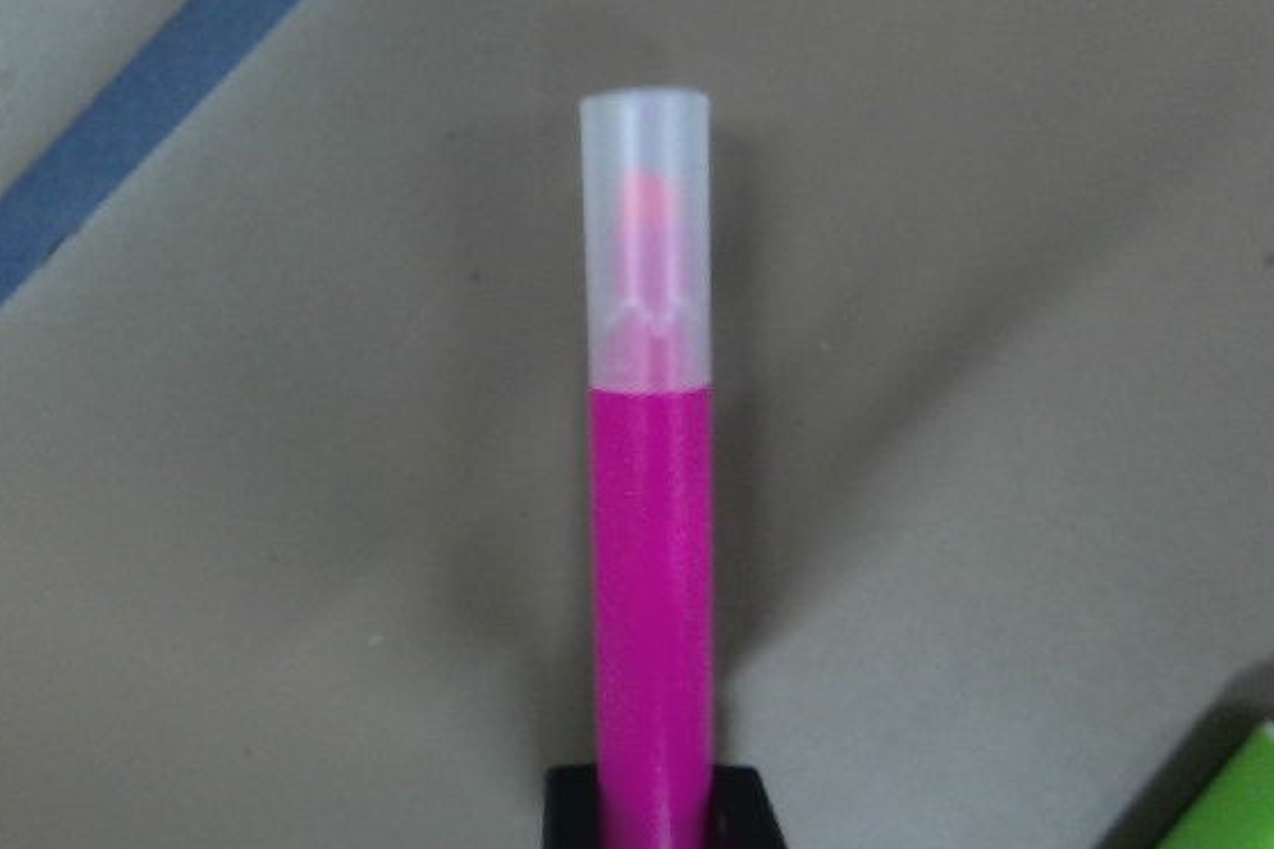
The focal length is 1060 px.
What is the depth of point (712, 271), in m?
0.15
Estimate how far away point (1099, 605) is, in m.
0.15
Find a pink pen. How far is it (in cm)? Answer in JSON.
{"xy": [643, 138], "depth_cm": 13.1}
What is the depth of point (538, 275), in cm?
14.8
